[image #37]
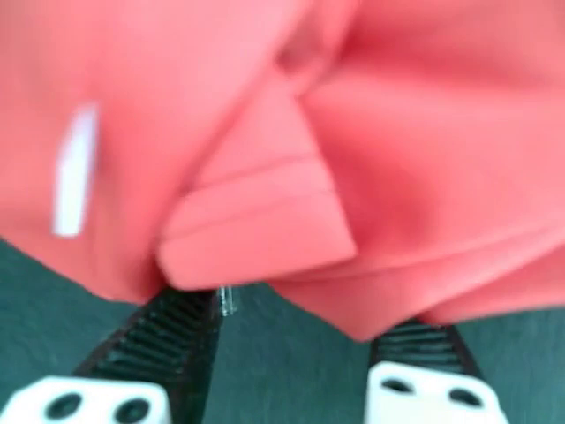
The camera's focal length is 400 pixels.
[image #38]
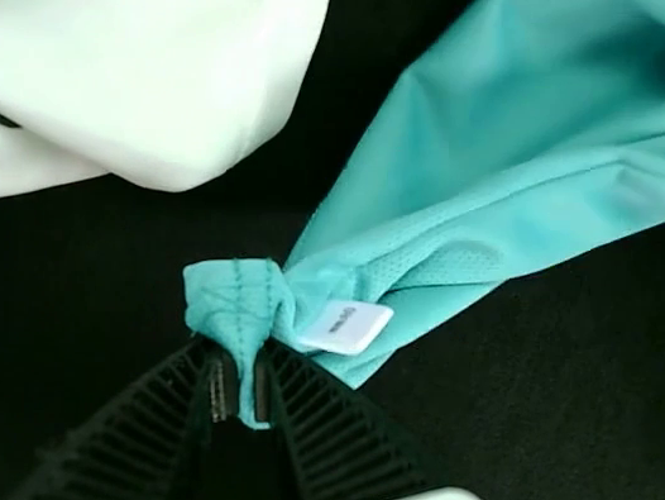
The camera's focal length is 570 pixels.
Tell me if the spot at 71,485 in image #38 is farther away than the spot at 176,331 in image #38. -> No.
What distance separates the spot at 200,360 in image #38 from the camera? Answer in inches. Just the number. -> 4.5
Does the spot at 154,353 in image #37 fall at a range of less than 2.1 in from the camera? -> No.
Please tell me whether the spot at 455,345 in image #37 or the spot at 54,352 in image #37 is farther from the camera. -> spot at 54,352 in image #37
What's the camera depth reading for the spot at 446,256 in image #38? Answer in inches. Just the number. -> 6.0
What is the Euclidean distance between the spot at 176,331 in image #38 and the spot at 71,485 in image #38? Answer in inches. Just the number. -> 4.5
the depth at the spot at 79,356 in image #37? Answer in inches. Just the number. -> 7.4
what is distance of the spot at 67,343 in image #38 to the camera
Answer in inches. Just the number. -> 7.5
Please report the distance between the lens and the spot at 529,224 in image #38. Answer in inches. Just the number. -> 6.0
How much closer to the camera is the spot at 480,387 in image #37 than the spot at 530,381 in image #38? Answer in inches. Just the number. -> 5.0
